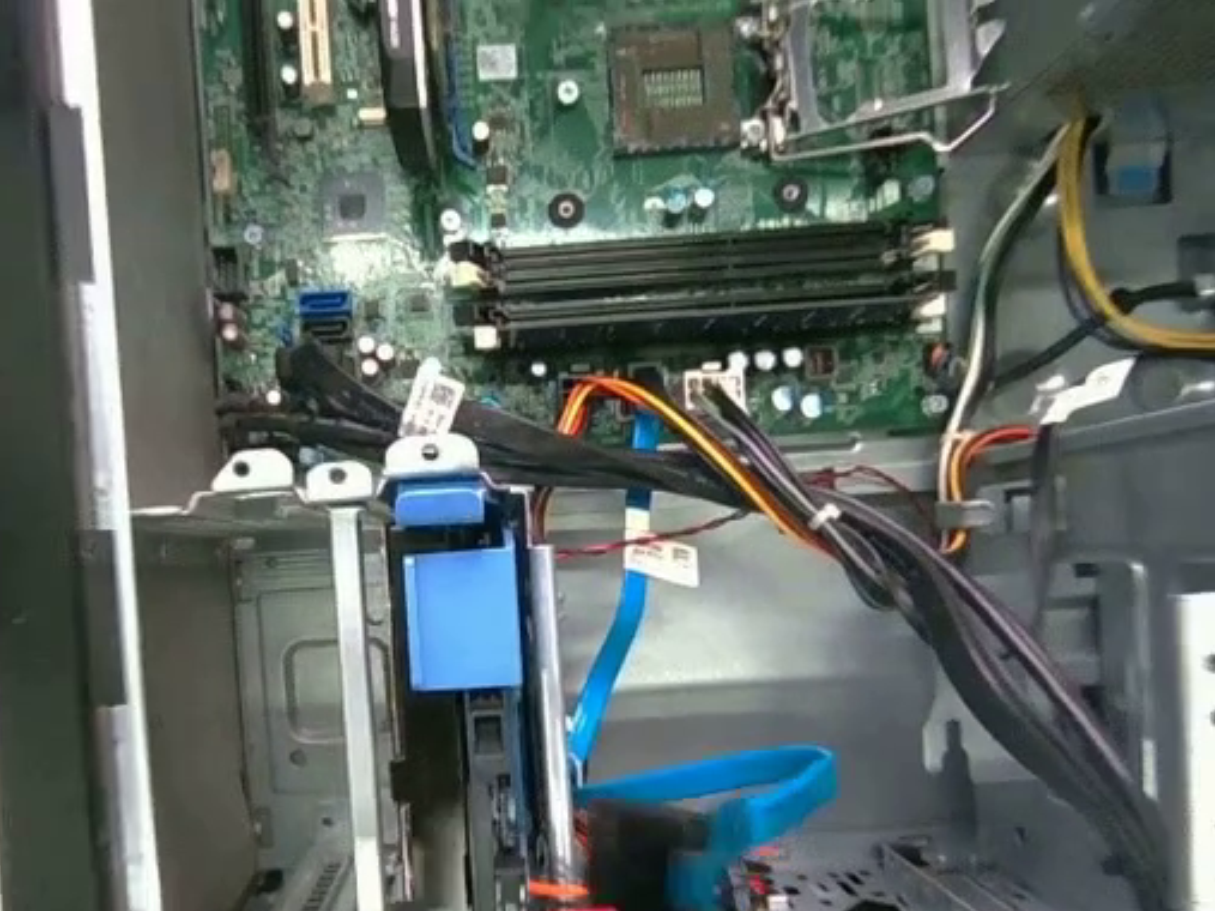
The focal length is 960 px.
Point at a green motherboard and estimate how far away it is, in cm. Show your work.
Location: (593, 111)
Edge pixels: (209, 213), (938, 213)
Size in pixels = 938 - 209 = 729 px
Actual size: about 24.6 cm
Distance from the camera = focal length * actual size / size in pixels = 960 * 24.6 / 729 = 32.4 cm
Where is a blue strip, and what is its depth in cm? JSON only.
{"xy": [607, 665], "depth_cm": 27.1}
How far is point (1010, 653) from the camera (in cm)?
23.8
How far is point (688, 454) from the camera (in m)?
0.28
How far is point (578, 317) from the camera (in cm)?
30.7
